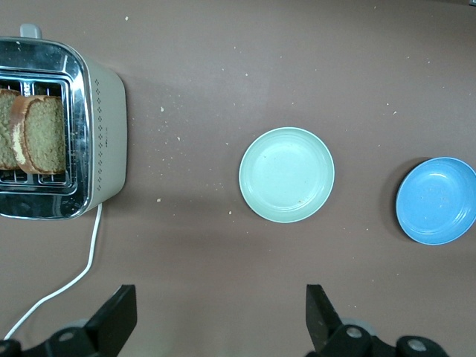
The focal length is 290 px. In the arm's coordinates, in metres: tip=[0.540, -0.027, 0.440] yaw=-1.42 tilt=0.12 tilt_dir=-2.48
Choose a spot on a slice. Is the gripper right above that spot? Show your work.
Slice: at (37, 120)
Spot straight below the gripper: (222, 171)
Error right in the picture ≈ -0.233 m
Error up in the picture ≈ 0.104 m
Picture right, in the arm's axes = (cos(yaw), sin(yaw)) = (cos(-1.42), sin(-1.42)) = (0.150, -0.989)
Picture up, in the arm's axes = (-sin(yaw), cos(yaw)) = (0.989, 0.150)
Move = error right · picture right + error up · picture up = -0.233 · (0.150, -0.989) + 0.104 · (0.989, 0.150) = (0.068, 0.246) m
Goal = tip + move = (0.540, -0.027) + (0.068, 0.246) = (0.608, 0.219) m
Distance to move = √(0.068² + 0.246²) = 0.255 m
Lined up (within 0.02 m)? 0.255 ≥ 0.02, so no
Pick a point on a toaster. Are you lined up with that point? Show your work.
Toaster: at (37, 66)
Spot straight below the gripper: (222, 171)
Error right in the picture ≈ -0.238 m
Error up in the picture ≈ 0.175 m
Picture right, in the arm's axes = (cos(yaw), sin(yaw)) = (cos(-1.42), sin(-1.42)) = (0.150, -0.989)
Picture up, in the arm's axes = (-sin(yaw), cos(yaw)) = (0.989, 0.150)
Move = error right · picture right + error up · picture up = -0.238 · (0.150, -0.989) + 0.175 · (0.989, 0.150) = (0.137, 0.262) m
Goal = tip + move = (0.540, -0.027) + (0.137, 0.262) = (0.677, 0.235) m
Distance to move = √(0.137² + 0.262²) = 0.296 m
Lined up (within 0.02 m)? 0.296 ≥ 0.02, so no
